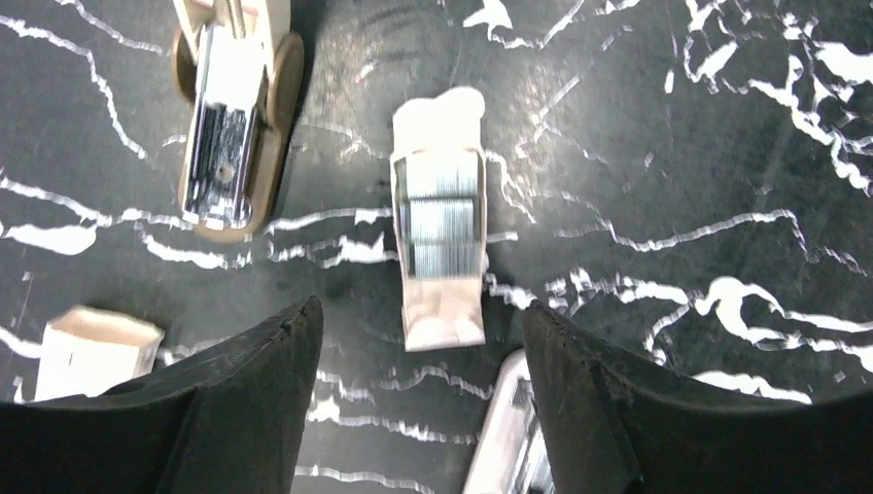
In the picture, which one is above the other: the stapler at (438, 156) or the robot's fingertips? the stapler at (438, 156)
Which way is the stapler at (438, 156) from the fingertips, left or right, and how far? 5 millimeters to the right
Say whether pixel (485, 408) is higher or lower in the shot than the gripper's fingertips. lower
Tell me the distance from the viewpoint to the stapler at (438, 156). roughly 134 millimeters
